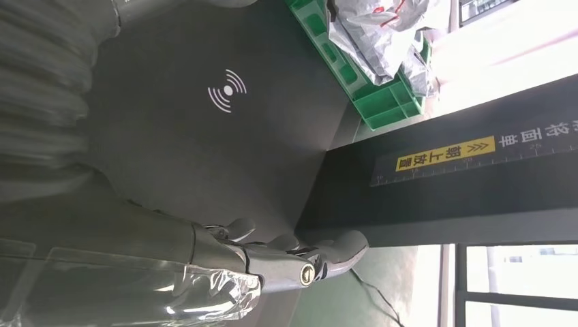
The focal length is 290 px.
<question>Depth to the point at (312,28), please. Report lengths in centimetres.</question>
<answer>47.1cm</answer>
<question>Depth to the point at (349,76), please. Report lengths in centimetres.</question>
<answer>52.4cm</answer>
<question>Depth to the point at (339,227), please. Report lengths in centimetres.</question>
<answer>29.6cm</answer>
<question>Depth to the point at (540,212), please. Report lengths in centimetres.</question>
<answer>19.2cm</answer>
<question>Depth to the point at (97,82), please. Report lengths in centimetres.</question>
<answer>21.7cm</answer>
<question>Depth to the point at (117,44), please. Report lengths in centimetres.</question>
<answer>23.6cm</answer>
